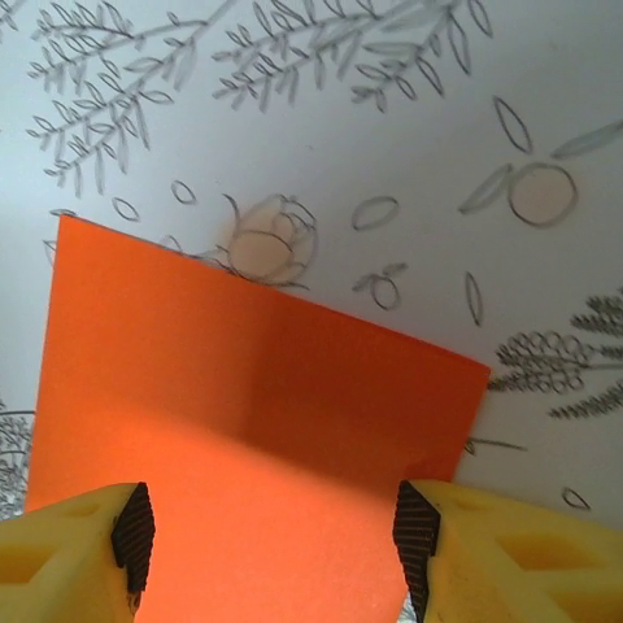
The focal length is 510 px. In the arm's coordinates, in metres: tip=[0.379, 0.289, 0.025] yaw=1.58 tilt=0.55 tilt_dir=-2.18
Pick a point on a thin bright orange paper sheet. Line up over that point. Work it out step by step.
Thin bright orange paper sheet: pixel (271, 415)
Where the gripper would land: (298, 482)
Offset right in the picture: about -0.006 m
Offset up in the picture: about 0.014 m
Picture right, in the arm's axes = (cos(yaw), sin(yaw)) = (cos(1.58), sin(1.58)) = (-0.009, 1.000)
Picture up, in the arm's axes = (-sin(yaw), cos(yaw)) = (-1.000, -0.009)
Move = offset right * picture right + offset up * picture up = -0.006 * (-0.009, 1.000) + 0.014 * (-1.000, -0.009) = (-0.014, -0.006) m
Goal = tip + move = (0.379, 0.289) + (-0.014, -0.006) = (0.365, 0.283) m
Distance to move = sqrt((-0.014)^2 + (-0.006)^2) = 0.015 m
Lined up to begin with (within 0.02 m)? 0.015 < 0.02, so yes
